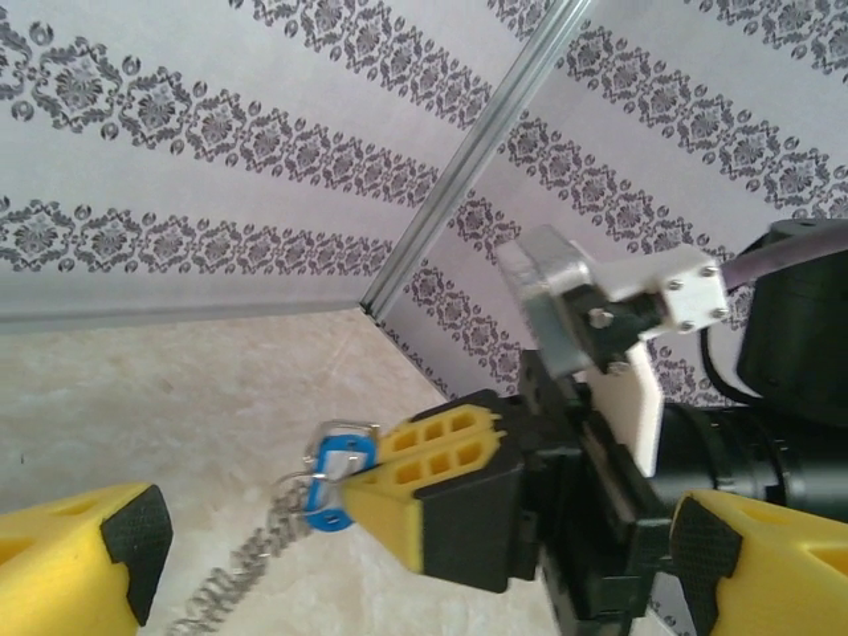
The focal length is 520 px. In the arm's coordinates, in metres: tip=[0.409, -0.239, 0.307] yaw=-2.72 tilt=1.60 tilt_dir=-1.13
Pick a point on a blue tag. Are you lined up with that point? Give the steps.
Blue tag: at (337, 447)
Going straight down, the gripper lands: below the picture
Offset right in the picture ≈ 0.001 m
Offset up in the picture ≈ 0.083 m
Picture right, in the arm's axes = (cos(yaw), sin(yaw)) = (cos(-2.72), sin(-2.72)) = (-0.912, -0.409)
Picture up, in the arm's axes = (-sin(yaw), cos(yaw)) = (0.409, -0.912)
Move = offset right · picture right + offset up · picture up = 0.001 · (-0.912, -0.409) + 0.083 · (0.409, -0.912) = (0.033, -0.076) m
Goal = tip + move = (0.409, -0.239) + (0.033, -0.076) = (0.442, -0.315) m
Length of the move = √(0.033² + (-0.076)²) = 0.083 m
Lined up (within 0.02 m)? 0.083 ≥ 0.02, so no
